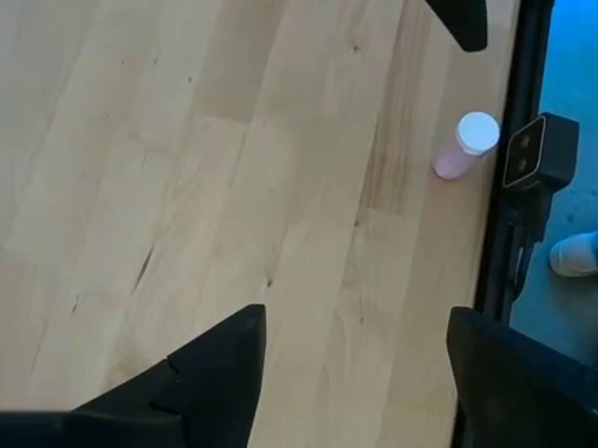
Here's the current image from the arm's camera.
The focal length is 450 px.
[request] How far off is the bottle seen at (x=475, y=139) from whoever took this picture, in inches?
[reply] The camera is 11.1 in from the bottle seen at (x=475, y=139).
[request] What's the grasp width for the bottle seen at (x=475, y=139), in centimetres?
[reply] I'd put it at 2.1 cm.
